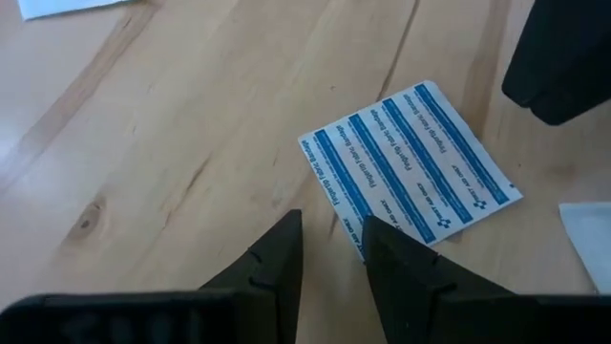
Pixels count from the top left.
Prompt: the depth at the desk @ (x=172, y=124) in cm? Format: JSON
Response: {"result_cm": 11.2}

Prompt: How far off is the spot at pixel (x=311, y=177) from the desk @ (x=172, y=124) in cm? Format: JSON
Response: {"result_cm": 5.5}

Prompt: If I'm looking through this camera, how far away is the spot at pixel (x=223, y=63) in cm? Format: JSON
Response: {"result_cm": 12.2}

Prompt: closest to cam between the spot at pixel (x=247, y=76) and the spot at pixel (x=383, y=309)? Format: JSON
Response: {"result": "spot at pixel (x=383, y=309)"}

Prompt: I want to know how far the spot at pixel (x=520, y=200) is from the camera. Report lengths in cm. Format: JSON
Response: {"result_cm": 10.2}

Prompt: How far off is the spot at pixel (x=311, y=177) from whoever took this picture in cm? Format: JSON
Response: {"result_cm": 10.5}

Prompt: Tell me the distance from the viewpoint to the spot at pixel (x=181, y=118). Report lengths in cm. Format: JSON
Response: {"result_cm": 11.3}

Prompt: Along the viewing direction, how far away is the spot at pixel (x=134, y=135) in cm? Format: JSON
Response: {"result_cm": 11.1}

